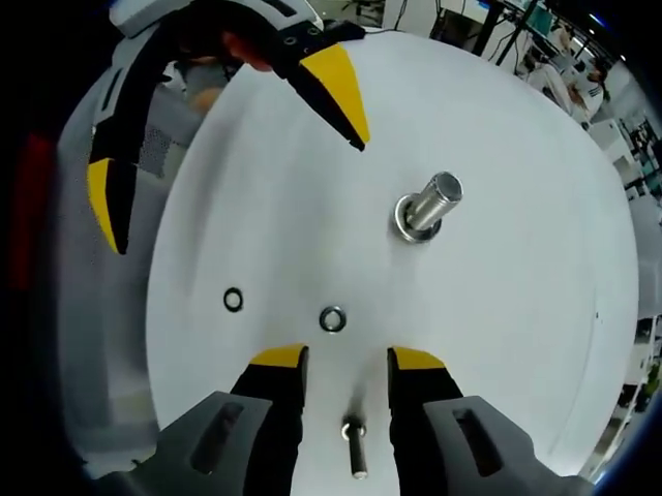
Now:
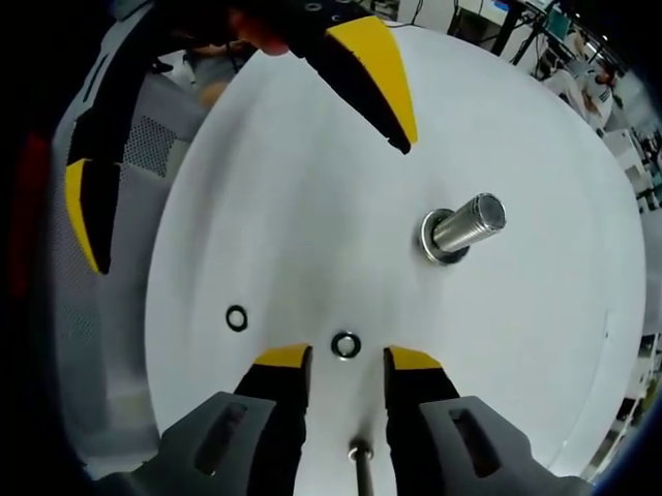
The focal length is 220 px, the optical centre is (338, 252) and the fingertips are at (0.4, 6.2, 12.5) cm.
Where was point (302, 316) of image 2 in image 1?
[293, 298]
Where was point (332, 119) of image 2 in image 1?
[313, 122]
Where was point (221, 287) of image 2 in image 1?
[219, 273]
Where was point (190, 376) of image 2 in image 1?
[191, 361]
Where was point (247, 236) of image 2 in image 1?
[241, 227]
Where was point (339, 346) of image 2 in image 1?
[326, 320]
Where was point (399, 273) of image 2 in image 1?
[378, 252]
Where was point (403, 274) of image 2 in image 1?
[382, 254]
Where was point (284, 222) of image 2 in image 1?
[273, 214]
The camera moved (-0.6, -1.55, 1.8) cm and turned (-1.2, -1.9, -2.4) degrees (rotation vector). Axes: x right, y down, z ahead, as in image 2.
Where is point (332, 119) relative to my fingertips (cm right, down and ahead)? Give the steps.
In image 1: (313, 122)
Lens distortion: too large to triangulate
Depth by eye ≈ 16.6 cm
Right of the camera ≈ -0.5 cm
Down from the camera ≈ -11.6 cm
From the fingertips = (right, down, depth) - fingertips = (-0.5, -11.6, 16.6) - (0.4, 6.2, 12.5) = (-0.9, -17.8, 4.1) cm
If I closed now, would that point be between the fingertips? no
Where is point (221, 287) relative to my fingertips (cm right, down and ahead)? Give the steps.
In image 1: (219, 273)
Lens distortion: too large to triangulate
Depth by eye ≈ 14.4 cm
Right of the camera ≈ -8.6 cm
Down from the camera ≈ 2.6 cm
From the fingertips = (right, down, depth) - fingertips = (-8.6, 2.6, 14.4) - (0.4, 6.2, 12.5) = (-9.0, -3.6, 1.9) cm
If I closed now, would that point be between the fingertips? no
